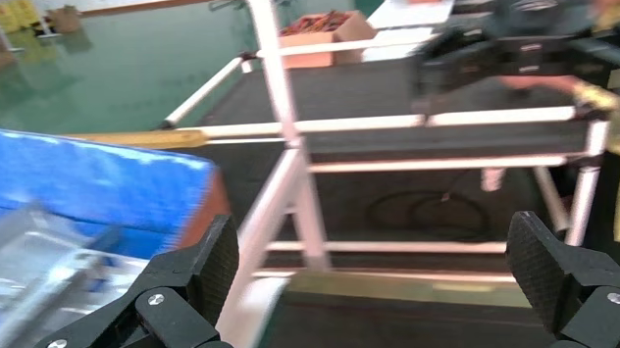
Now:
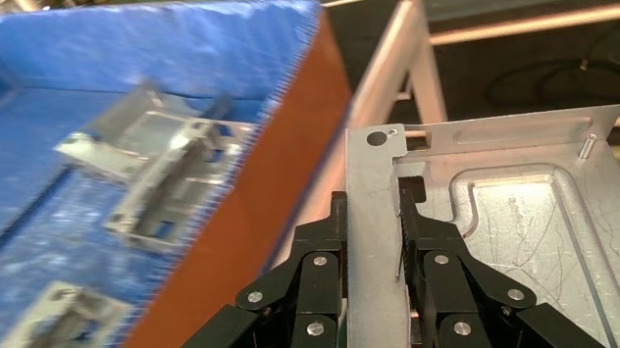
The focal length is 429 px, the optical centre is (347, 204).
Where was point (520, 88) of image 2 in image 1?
[395, 212]
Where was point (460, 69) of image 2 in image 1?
[344, 189]
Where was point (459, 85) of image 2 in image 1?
[344, 204]
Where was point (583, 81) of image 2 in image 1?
[446, 211]
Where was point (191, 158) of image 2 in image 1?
[71, 287]
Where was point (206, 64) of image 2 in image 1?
[100, 194]
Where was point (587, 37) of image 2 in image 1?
[448, 174]
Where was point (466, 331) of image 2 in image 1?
on the gripper
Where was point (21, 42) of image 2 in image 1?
out of view
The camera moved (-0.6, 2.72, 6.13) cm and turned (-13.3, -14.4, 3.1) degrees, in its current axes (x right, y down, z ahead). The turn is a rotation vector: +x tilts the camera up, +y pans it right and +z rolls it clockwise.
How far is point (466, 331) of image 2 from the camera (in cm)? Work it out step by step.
In image 1: it moves with the camera, so can't triangulate
Depth by eye ≈ 9.3 cm
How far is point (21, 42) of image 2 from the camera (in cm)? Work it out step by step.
In image 1: out of view, so can't triangulate
Depth by eye ≈ 46.4 cm
